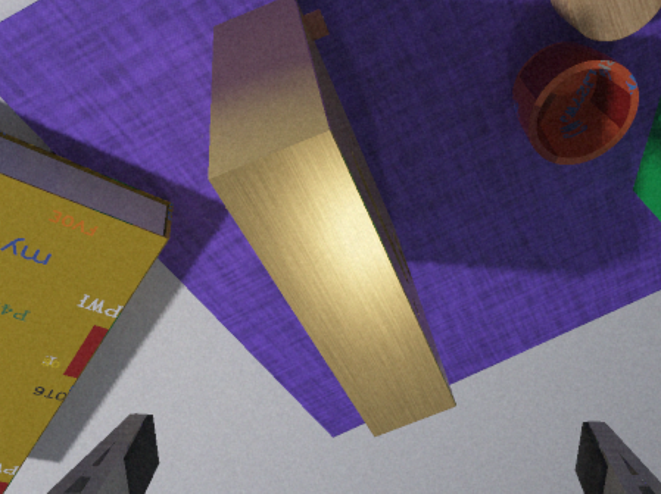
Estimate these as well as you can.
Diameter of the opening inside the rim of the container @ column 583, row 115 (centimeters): 4.6
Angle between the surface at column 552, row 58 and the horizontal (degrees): 83
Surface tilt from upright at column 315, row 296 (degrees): 90
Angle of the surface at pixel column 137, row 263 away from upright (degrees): 90
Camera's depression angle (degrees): 51
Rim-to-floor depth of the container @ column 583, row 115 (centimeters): 2.8
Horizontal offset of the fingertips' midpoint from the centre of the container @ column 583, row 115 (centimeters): 12.8
